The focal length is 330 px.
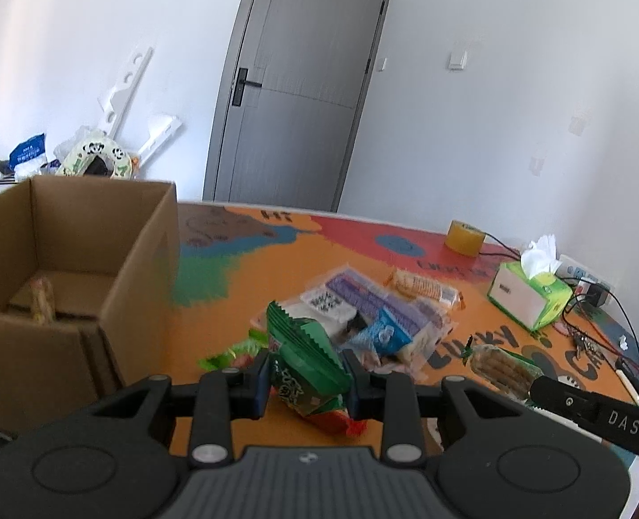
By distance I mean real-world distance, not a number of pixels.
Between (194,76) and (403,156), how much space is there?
3.899ft

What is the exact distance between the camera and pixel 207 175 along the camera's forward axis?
5.914 ft

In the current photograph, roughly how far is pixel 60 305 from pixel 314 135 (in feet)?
6.202

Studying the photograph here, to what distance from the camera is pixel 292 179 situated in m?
2.002

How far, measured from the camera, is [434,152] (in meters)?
1.298

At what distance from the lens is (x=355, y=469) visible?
53mm

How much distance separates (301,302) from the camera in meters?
0.276

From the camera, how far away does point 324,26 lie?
1.606 metres

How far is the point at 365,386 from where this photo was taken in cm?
10.4

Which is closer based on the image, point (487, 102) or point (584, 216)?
point (584, 216)

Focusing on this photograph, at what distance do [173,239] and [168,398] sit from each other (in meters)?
0.184

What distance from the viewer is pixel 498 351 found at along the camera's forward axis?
19.5cm

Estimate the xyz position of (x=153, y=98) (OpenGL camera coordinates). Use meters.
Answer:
(-0.892, 0.899, -1.495)

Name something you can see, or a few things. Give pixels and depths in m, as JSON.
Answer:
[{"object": "cracker pack", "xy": [422, 286], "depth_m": 0.377}, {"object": "cardboard box", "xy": [133, 266], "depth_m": 0.135}, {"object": "small green wrapper", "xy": [231, 355], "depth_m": 0.209}, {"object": "green snack bag", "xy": [304, 359], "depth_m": 0.125}, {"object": "bench", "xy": [240, 293], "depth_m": 0.318}]

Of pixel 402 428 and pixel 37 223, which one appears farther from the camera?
pixel 37 223

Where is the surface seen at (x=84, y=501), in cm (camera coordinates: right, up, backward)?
(-4.1, -4.1, -3.4)

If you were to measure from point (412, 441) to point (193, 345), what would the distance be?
0.211m

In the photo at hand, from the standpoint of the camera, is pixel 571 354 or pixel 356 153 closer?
pixel 571 354
